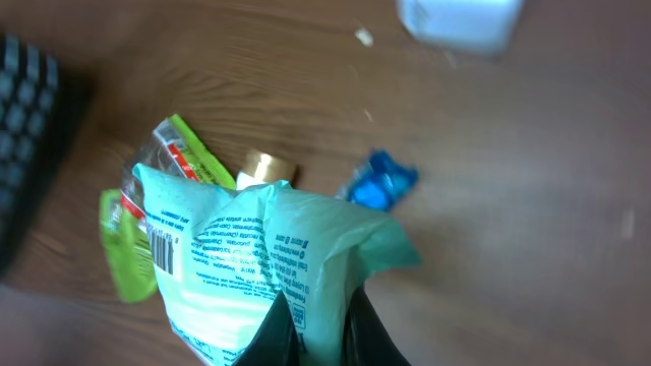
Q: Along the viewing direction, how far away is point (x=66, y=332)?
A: about 421 mm
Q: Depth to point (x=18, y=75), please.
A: about 394 mm
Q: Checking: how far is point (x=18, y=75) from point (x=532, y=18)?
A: about 561 mm
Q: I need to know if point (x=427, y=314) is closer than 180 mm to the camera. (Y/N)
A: N
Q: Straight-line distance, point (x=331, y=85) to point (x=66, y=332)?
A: about 455 mm
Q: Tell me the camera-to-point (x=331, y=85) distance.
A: about 344 mm
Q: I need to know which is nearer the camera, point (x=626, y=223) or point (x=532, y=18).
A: point (x=626, y=223)
